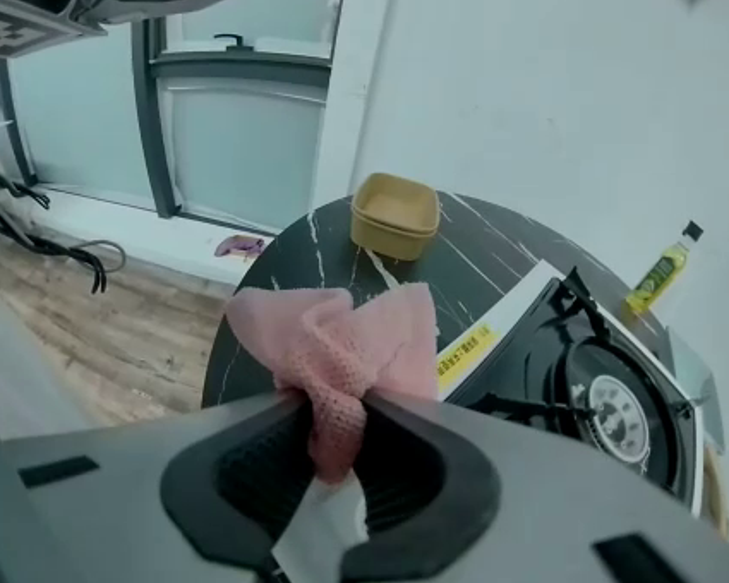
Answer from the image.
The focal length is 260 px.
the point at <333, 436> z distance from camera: 3.6 inches
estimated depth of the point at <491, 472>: 2.1 inches
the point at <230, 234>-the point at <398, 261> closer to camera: the point at <398, 261>
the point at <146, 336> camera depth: 33.1 inches
